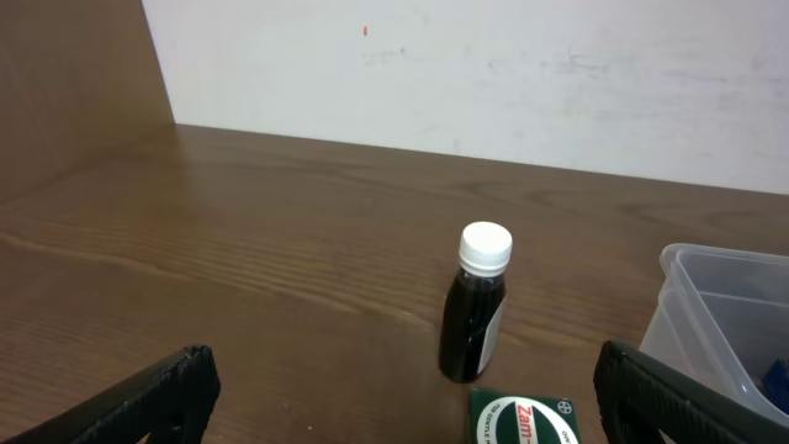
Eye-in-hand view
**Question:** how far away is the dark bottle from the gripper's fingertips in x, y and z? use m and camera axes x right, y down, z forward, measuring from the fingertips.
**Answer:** (0.048, 0.012, 0.148)

